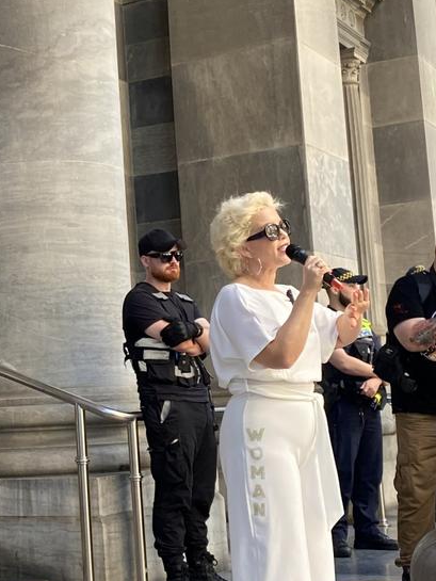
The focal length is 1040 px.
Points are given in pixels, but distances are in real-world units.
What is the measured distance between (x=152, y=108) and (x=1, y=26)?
4.63 meters

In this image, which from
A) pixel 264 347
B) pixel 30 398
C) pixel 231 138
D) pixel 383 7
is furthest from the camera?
pixel 383 7

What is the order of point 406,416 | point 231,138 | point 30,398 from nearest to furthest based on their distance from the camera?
point 406,416 → point 30,398 → point 231,138

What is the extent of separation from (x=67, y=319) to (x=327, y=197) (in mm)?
4433

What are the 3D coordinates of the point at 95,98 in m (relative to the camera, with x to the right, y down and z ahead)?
(-0.86, -1.35, 7.32)

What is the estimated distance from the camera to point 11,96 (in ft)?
23.4

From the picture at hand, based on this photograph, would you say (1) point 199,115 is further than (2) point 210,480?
Yes

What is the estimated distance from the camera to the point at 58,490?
255 inches

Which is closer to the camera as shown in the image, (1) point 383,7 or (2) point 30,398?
(2) point 30,398

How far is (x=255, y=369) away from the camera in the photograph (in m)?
3.90

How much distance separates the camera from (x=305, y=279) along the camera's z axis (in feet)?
12.4

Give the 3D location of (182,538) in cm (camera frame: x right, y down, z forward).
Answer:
(-21, 147, 618)

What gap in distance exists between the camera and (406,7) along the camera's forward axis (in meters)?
15.4

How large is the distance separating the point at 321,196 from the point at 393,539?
3.75m

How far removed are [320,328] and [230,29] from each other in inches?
290

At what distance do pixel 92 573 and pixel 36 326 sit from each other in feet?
5.56

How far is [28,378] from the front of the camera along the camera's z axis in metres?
6.43

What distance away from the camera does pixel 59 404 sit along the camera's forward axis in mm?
6892

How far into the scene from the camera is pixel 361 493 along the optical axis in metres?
8.40

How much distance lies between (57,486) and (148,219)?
5.56 meters

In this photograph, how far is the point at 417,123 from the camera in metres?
15.2

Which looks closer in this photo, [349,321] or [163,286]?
[349,321]

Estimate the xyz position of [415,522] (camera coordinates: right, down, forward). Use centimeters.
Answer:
(112, 132, 589)
